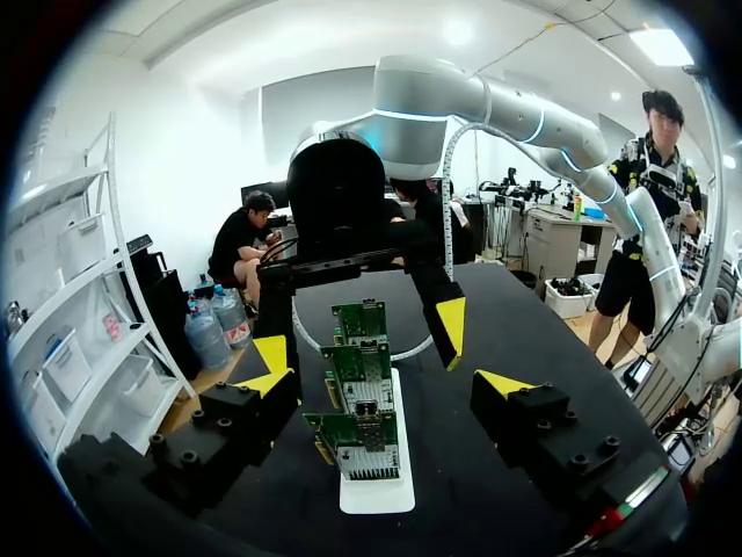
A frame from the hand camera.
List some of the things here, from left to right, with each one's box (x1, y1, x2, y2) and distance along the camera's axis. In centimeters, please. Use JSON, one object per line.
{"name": "clear plastic water bottle", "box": [184, 302, 231, 369], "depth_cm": 124.5}
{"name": "clear plastic water bottle", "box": [212, 284, 249, 349], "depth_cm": 146.2}
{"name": "black computer monitor", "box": [241, 181, 290, 209], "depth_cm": 260.2}
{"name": "green circuit board", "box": [321, 341, 392, 382], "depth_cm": 21.7}
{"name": "green circuit board", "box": [332, 299, 387, 345], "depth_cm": 28.6}
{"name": "black trash can", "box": [510, 270, 537, 290], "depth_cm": 175.3}
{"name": "grey desk", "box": [524, 208, 616, 294], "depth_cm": 155.5}
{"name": "white plastic bin", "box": [545, 280, 594, 319], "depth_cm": 149.3}

